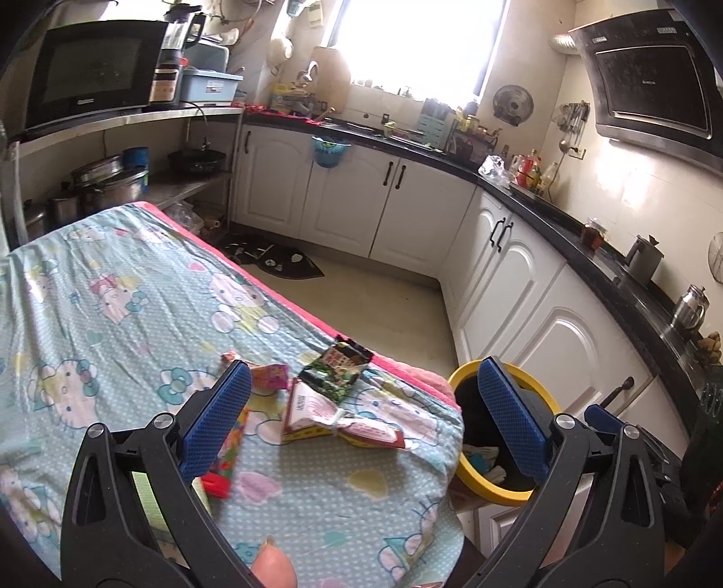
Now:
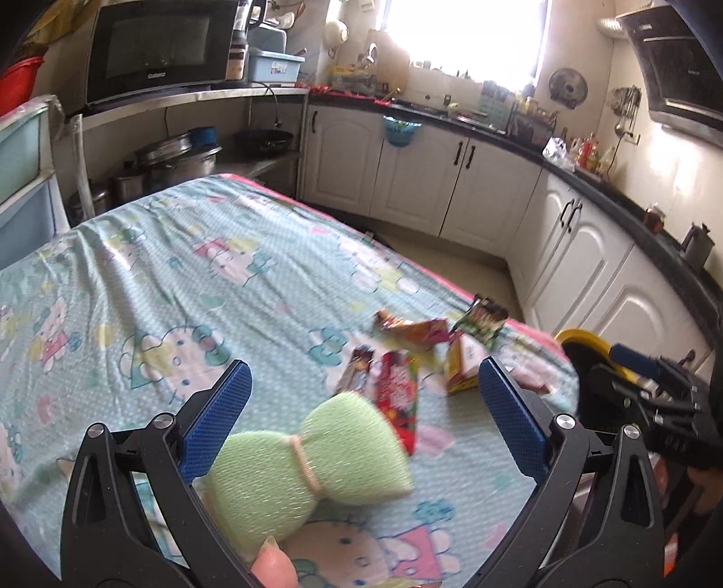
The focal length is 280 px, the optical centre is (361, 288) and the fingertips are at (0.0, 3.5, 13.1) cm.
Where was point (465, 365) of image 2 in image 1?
[292, 416]
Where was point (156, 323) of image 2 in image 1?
[53, 355]
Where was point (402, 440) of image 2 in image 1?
[210, 485]
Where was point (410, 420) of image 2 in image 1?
[220, 466]
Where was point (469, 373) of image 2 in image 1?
[295, 426]
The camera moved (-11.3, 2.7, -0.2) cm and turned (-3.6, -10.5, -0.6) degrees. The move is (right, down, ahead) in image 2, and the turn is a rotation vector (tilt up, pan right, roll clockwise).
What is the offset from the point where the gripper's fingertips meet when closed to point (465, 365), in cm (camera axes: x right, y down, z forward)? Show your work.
In image 1: (292, 416)
Lens distortion: too large to triangulate
Depth by eye ≈ 23.3 cm
Right of the camera ≈ 9.4 cm
Down from the camera ≈ 7.0 cm
From the fingertips = (right, down, depth) − fingertips = (9.4, 7.0, 23.3) − (0.0, 3.5, 13.1) = (9.4, 3.5, 10.2) cm
Between the fingers? no
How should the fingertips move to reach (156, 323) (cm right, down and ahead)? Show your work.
In image 1: (53, 355)
Lens distortion: too large to triangulate
Depth by eye ≈ 23.0 cm
Right of the camera ≈ -21.2 cm
Down from the camera ≈ 3.6 cm
From the fingertips = (right, down, depth) − fingertips = (-21.2, 3.6, 23.0) − (0.0, 3.5, 13.1) = (-21.2, 0.1, 9.9) cm
Between the fingers? no
